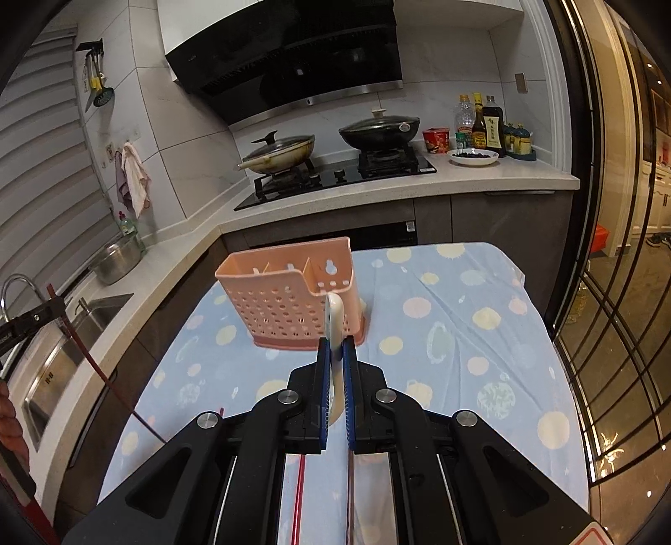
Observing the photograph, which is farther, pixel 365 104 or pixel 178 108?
pixel 365 104

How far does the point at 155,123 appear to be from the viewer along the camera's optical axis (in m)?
0.657

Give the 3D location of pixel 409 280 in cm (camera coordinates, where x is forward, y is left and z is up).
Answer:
(46.1, -13.0, 0.3)

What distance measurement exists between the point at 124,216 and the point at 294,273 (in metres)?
1.098

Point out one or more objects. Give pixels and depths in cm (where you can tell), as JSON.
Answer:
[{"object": "white spoon", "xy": [336, 319]}, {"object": "table", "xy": [482, 356], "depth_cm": 29.9}, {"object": "pink holder", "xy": [289, 302], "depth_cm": 33.2}]

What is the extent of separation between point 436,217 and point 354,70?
2.491 ft

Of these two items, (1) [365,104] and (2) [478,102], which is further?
(1) [365,104]

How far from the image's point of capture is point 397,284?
0.460 meters

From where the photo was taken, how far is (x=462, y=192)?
68.6 cm

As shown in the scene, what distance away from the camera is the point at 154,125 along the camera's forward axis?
2.145ft

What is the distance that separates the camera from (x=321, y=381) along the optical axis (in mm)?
82

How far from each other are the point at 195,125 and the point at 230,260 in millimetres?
973

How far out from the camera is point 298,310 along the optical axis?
33.9 cm

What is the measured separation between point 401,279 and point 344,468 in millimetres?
334

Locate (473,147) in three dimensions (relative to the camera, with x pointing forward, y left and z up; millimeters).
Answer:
(938, -609, 600)

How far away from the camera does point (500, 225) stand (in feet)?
2.416

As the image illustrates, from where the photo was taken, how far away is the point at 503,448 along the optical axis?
45 millimetres
